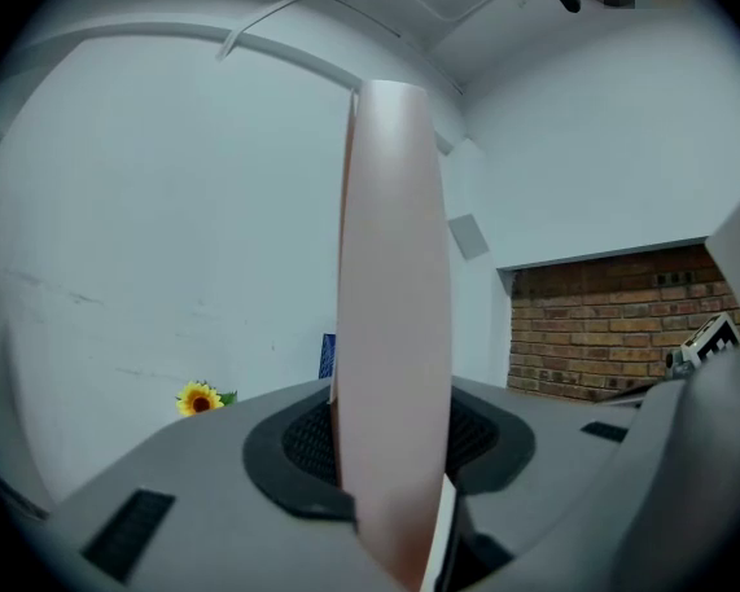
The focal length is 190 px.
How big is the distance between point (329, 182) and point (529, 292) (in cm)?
103.2

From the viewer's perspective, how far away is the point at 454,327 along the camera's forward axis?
882mm

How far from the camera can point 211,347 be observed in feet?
1.357

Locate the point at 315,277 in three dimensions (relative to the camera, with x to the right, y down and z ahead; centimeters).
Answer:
(-15.8, -5.2, 55.7)

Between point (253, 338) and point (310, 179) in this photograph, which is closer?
point (253, 338)

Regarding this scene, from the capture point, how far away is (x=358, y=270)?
76mm

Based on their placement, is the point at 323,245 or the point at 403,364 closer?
the point at 403,364

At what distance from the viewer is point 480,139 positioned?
917mm

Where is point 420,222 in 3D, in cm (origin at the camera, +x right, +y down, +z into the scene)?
(2.2, -3.3, 8.1)

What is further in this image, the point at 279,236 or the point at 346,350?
the point at 279,236

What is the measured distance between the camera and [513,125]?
720mm

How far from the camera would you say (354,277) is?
0.076m

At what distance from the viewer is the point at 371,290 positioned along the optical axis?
0.246 ft

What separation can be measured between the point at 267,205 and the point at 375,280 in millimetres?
562

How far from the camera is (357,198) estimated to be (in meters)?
0.082

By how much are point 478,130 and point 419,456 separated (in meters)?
1.602

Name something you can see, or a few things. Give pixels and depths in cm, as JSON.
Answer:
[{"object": "folder", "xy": [389, 299], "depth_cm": 7.5}]
